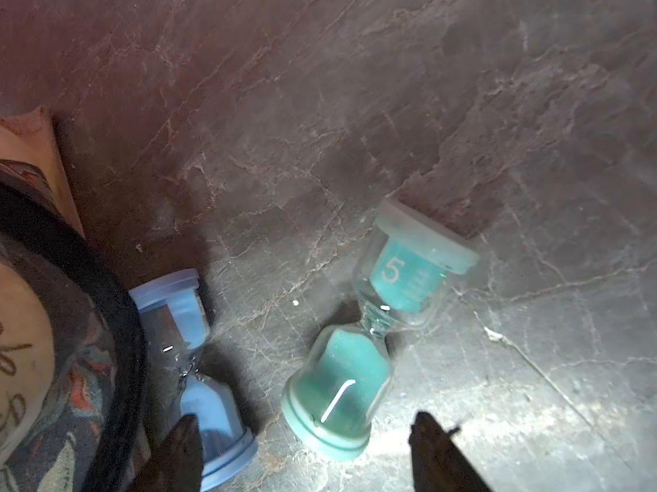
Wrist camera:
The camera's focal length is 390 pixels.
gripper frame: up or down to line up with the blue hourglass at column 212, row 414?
Down
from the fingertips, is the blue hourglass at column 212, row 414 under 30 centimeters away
Yes
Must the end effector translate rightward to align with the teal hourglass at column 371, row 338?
Yes
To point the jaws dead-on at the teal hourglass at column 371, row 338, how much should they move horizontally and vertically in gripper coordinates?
3.0 centimeters right / 3.4 centimeters down
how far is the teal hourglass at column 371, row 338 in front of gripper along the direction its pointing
Roughly 7.2 centimeters
